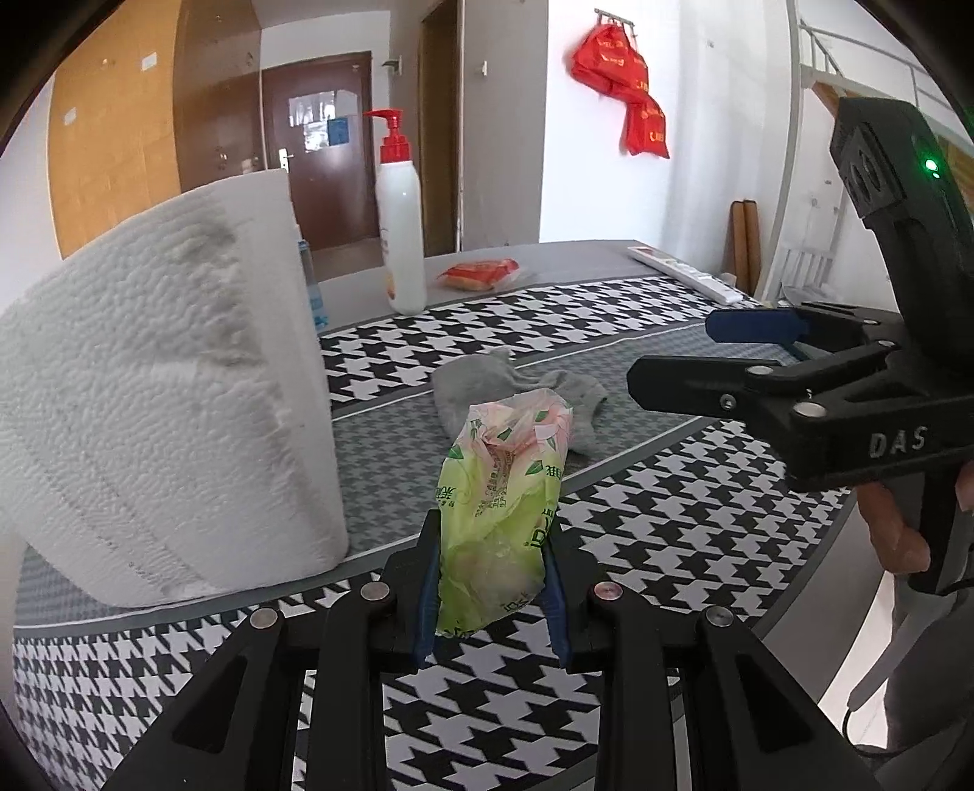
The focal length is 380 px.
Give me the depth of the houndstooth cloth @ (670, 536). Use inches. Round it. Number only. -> 7
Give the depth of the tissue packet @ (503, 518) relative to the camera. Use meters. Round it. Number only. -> 0.10
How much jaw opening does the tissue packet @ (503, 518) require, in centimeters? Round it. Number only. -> 3
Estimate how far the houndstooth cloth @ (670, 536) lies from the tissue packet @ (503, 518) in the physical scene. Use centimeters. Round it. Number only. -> 12
